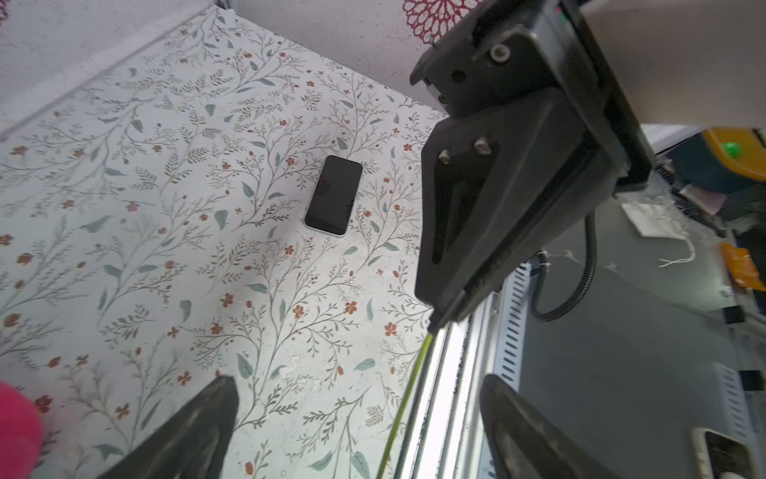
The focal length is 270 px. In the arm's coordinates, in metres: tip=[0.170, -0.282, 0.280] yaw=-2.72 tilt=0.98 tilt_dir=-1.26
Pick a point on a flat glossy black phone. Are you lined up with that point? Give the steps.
Flat glossy black phone: at (333, 194)
Spot straight below the gripper: (329, 391)
Offset right in the picture ≈ -0.010 m
Offset up in the picture ≈ 0.269 m
Picture right, in the arm's axes = (cos(yaw), sin(yaw)) = (cos(-2.72), sin(-2.72)) = (-0.912, -0.409)
Picture up, in the arm's axes = (-sin(yaw), cos(yaw)) = (0.409, -0.912)
Move = offset right · picture right + offset up · picture up = -0.010 · (-0.912, -0.409) + 0.269 · (0.409, -0.912) = (0.119, -0.241) m
Goal = tip + move = (0.170, -0.282) + (0.119, -0.241) = (0.289, -0.523) m
Distance to move = √(0.119² + (-0.241)²) = 0.269 m
Lined up (within 0.02 m)? 0.269 ≥ 0.02, so no
